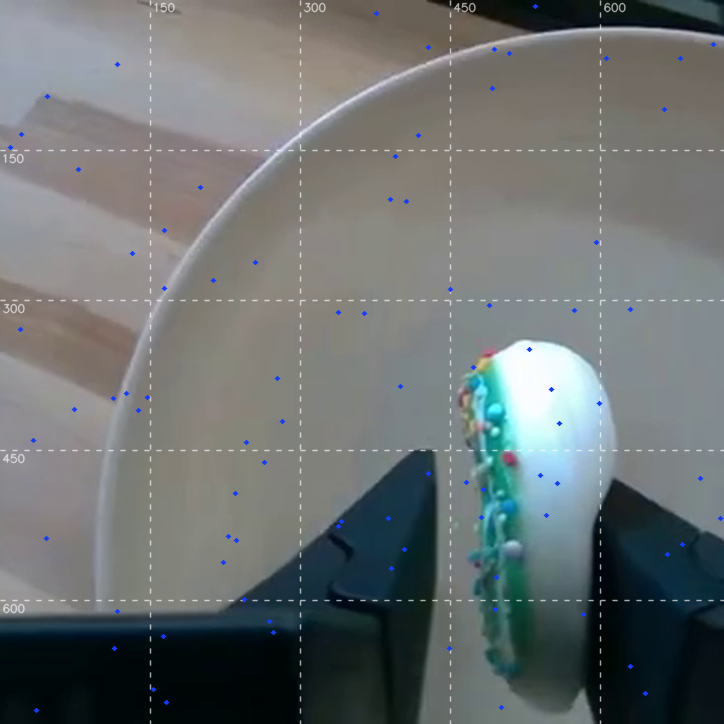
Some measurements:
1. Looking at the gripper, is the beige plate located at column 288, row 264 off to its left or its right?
left
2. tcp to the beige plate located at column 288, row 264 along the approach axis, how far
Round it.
about 5 centimetres
